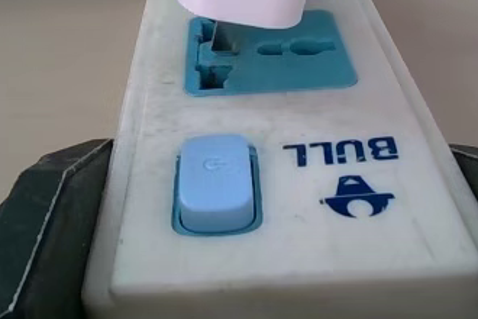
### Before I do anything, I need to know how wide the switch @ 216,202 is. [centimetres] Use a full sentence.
For the switch @ 216,202, the width is 1.1 centimetres.

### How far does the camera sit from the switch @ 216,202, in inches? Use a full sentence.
The depth of the switch @ 216,202 is 3.1 inches.

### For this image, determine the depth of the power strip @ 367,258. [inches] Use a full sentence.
Looking through the camera, the power strip @ 367,258 is about 2.8 inches away.

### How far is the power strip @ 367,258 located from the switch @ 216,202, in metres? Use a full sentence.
Measured in 3D, the distance from the power strip @ 367,258 to the switch @ 216,202 is 0.021 metres.

